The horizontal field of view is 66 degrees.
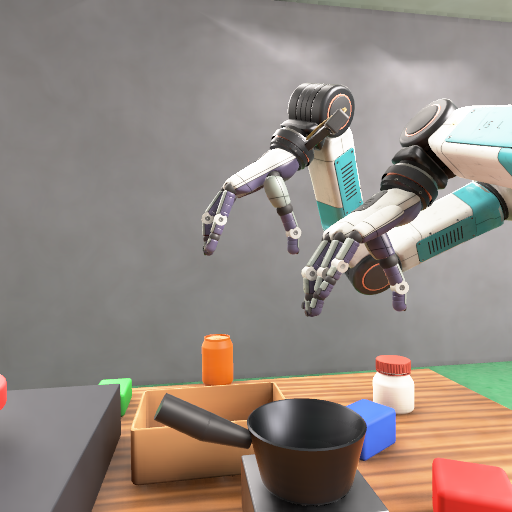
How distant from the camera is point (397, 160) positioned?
468mm

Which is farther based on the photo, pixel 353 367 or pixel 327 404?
pixel 353 367

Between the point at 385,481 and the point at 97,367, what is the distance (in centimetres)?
289.1

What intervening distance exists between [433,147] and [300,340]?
2.866 meters

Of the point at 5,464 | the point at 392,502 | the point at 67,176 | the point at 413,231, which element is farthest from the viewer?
the point at 67,176

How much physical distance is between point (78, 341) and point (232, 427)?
9.592 feet

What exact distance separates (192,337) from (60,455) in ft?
9.014

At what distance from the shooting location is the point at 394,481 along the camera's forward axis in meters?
0.414

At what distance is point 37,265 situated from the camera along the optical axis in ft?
9.328

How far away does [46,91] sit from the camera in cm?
283.7

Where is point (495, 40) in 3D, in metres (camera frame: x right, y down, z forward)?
(2.084, -1.875, 3.417)

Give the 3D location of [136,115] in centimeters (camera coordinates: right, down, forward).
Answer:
(-89.5, -105.2, 294.0)

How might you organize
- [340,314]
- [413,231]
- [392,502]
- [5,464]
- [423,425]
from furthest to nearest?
[340,314], [413,231], [423,425], [392,502], [5,464]

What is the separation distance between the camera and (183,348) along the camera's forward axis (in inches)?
118.90

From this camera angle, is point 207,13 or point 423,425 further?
point 207,13

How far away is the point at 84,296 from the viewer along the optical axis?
2.898 m

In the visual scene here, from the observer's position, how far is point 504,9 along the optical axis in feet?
10.668

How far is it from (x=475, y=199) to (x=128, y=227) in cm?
261.6

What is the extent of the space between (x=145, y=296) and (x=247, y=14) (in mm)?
2323

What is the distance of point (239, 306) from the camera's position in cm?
308.6

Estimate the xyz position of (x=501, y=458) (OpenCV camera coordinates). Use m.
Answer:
(0.285, 0.235, 0.456)

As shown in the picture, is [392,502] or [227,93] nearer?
[392,502]

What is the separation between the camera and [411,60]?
3293 millimetres
